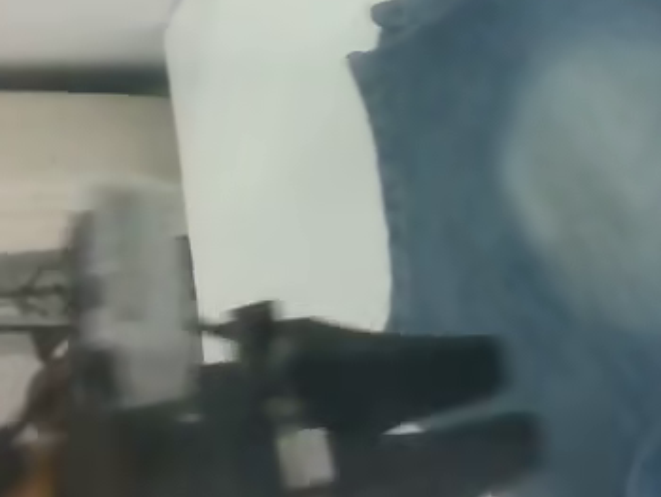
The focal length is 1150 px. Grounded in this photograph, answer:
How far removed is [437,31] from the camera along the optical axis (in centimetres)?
50.5

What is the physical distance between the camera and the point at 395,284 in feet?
1.908

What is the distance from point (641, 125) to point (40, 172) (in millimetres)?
802

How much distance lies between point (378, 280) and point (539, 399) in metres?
0.180

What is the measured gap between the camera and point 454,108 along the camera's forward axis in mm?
499

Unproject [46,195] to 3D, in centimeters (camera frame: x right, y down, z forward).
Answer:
(-26.3, -5.0, 109.6)

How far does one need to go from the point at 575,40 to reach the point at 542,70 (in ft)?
0.081

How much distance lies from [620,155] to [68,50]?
785 mm

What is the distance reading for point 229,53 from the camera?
0.851m

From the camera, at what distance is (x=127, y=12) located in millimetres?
1004

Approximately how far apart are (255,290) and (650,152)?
516 mm

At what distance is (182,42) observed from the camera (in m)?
0.996

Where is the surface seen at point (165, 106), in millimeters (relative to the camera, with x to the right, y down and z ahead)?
(-163, -140, 1146)

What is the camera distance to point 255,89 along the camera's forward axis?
796 mm

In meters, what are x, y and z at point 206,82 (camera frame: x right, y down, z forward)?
(-0.099, -0.134, 0.931)

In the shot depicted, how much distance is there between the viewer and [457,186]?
502mm

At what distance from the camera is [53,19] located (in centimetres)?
101.1
